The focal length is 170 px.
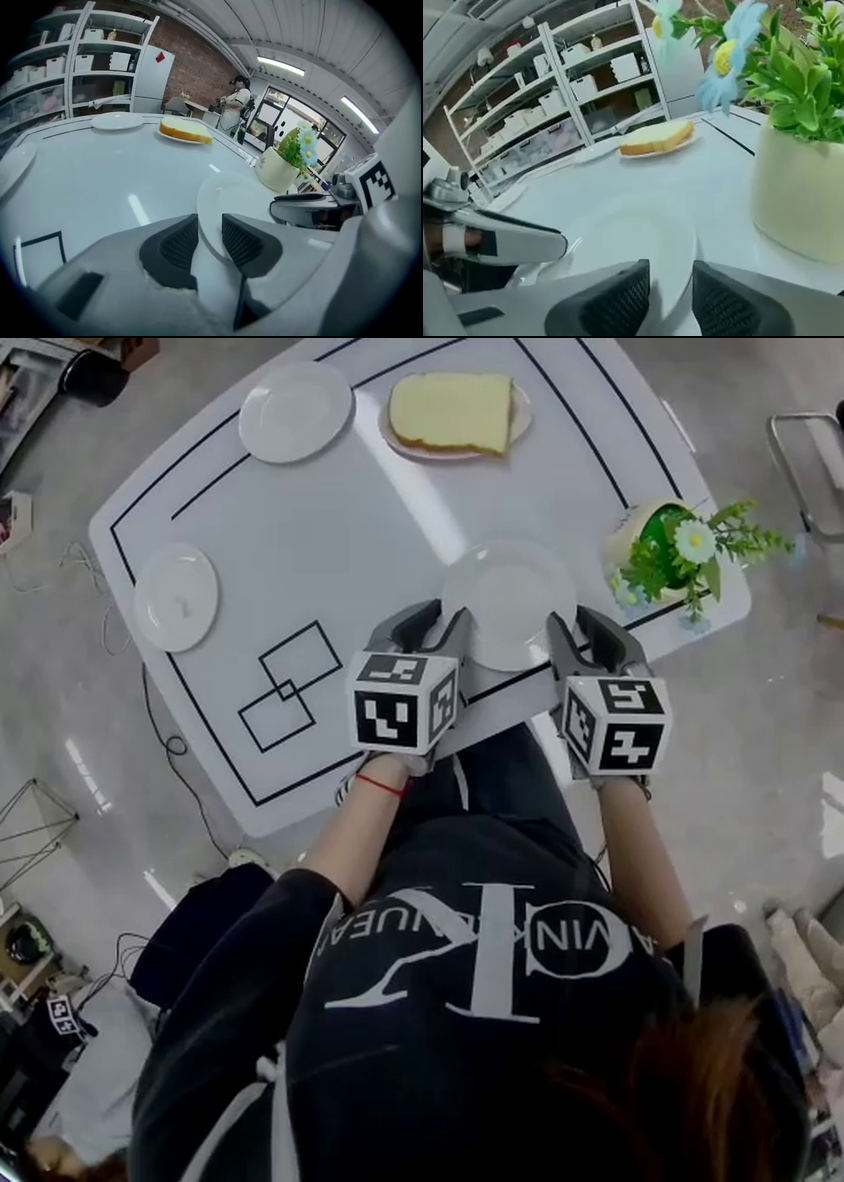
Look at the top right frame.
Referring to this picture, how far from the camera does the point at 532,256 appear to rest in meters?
0.128

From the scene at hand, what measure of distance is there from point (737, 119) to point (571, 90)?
1937 mm

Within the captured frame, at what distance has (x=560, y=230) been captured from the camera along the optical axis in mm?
220

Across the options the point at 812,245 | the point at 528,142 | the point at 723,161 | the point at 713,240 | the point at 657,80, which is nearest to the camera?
the point at 812,245

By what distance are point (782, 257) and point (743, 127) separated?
0.908ft

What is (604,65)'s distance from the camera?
2.231 meters

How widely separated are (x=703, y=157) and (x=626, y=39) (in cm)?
188.2

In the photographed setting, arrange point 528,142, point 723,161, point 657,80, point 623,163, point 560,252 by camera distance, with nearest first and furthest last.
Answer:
1. point 560,252
2. point 723,161
3. point 623,163
4. point 657,80
5. point 528,142

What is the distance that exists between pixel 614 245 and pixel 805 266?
147 millimetres

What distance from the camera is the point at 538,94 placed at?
2.409 m

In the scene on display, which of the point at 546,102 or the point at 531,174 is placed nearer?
the point at 531,174

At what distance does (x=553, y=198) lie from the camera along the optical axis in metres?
0.319

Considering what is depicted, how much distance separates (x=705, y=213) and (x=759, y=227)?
0.050 meters

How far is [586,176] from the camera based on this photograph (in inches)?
13.99

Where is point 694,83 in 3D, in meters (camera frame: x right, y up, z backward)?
(0.648, 0.969, -1.757)

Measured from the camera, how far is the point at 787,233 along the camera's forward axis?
78mm

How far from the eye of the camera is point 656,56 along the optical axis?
1666mm

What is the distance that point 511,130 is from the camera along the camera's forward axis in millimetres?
2037

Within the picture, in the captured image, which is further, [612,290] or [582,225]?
[582,225]

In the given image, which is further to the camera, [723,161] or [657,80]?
[657,80]

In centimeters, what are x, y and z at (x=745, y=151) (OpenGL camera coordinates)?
(15.7, 2.5, -21.0)

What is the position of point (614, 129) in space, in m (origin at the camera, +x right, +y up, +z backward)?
(-0.215, 0.420, -1.877)

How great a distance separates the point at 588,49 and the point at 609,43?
0.426 metres
